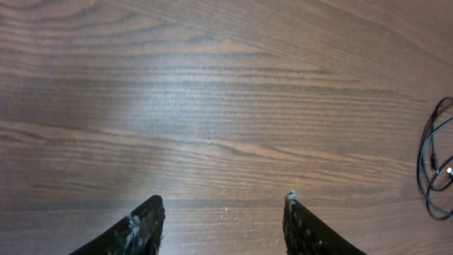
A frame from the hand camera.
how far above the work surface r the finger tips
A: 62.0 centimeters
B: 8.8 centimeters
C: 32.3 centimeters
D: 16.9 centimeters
D
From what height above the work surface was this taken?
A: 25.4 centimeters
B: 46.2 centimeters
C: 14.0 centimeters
A
